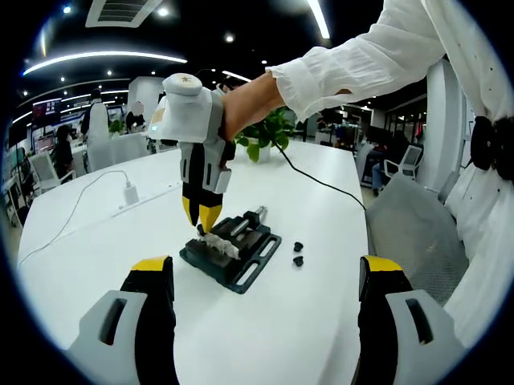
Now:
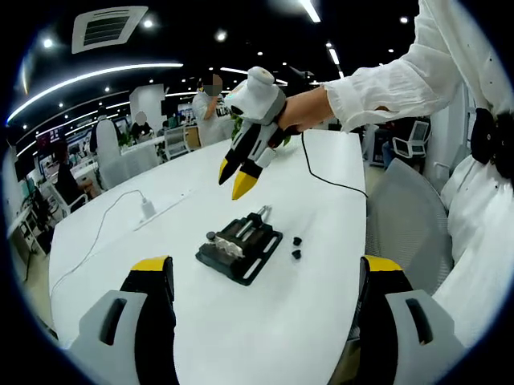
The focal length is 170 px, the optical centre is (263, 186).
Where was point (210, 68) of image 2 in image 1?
[213, 69]
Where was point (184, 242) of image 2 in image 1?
[169, 236]
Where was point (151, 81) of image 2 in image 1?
[153, 73]
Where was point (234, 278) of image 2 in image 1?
[226, 284]
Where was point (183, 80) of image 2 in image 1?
hidden
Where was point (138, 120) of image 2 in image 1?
[134, 110]
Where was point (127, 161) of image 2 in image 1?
[115, 147]
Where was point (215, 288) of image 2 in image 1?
[202, 293]
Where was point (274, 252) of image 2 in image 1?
[272, 257]
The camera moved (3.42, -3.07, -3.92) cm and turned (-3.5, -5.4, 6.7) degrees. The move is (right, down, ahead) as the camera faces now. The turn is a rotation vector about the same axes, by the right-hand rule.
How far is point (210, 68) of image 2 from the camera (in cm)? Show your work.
Same point in image 1: (213, 69)
Lens distortion: too large to triangulate
Depth by eye ≈ 459.4 cm
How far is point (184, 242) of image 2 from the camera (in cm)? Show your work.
Same point in image 1: (169, 236)
Lens distortion: too large to triangulate
Depth by eye ≈ 36.3 cm
